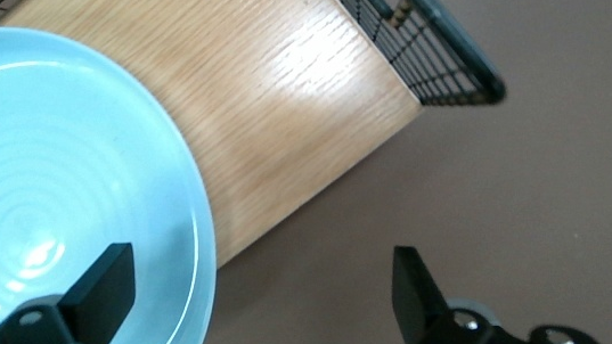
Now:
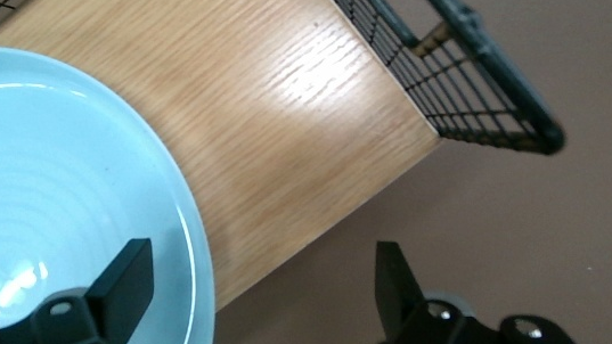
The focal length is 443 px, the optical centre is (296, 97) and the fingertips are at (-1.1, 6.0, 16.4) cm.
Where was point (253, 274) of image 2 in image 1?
[252, 232]
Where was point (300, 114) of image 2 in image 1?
[292, 86]
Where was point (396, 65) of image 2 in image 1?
[380, 39]
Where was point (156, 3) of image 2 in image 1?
out of view
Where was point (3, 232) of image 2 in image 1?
[23, 198]
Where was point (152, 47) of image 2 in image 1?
[154, 26]
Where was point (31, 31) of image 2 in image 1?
[42, 13]
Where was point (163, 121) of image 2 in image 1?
[167, 94]
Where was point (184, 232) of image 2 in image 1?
[187, 196]
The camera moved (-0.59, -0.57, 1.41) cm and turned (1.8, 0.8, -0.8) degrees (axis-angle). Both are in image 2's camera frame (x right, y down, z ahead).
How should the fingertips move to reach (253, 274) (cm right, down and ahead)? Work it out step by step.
In image 1: (252, 232)
Lens distortion: small
Without the rotation = (252, 232) rotated by (-1.8, -0.8, 0.8) degrees = (243, 247)
Shift in y = 247 − 274 = -27 px
Pixels from centre = 247 − 97 = 150 px
Depth = (focal length × move down − pixels from centre × move ahead) ÷ shift = (443 × (-0.57) − 150 × 1.41) ÷ (-27) = (-252.51 − 211.5) ÷ (-27) = -464.01 ÷ (-27) = 17.2 cm
Right of the camera = (x − centre x) × depth ÷ focal length = (253 − 296) × 17.2 ÷ 443 = -1.7 cm
Down from the camera = (y − centre y) × depth ÷ focal length = (274 − 97) × 17.2 ÷ 443 = 6.9 cm
From the fingertips = (right, down, depth) − fingertips = (-1.7, 6.9, 17.2) − (-1.1, 6.0, 16.4) = (-0.6, 0.9, 0.8) cm
Is that point where the fingertips would close? maybe
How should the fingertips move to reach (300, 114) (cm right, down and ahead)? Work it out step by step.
In image 1: (292, 86)
Lens distortion: small
Without the rotation = (292, 86) rotated by (-1.8, -0.8, 0.8) degrees = (286, 100)
Shift in x = 286 − 300 = -14 px
Pixels from centre = 286 − 296 = -10 px
Depth = (focal length × move right − pixels from centre × move ahead) ÷ shift = (443 × (-0.59) − (-10) × 1.41) ÷ (-14) = (-261.37 − (-14.1)) ÷ (-14) = -247.27 ÷ (-14) = 17.7 cm
Right of the camera = (x − centre x) × depth ÷ focal length = (300 − 296) × 17.7 ÷ 443 = 0.2 cm
Down from the camera = (y − centre y) × depth ÷ focal length = (114 − 97) × 17.7 ÷ 443 = 0.7 cm
From the fingertips = (right, down, depth) − fingertips = (0.2, 0.7, 17.7) − (-1.1, 6.0, 16.4) = (1.3, -5.3, 1.3) cm
Is that point where the fingertips would close? no
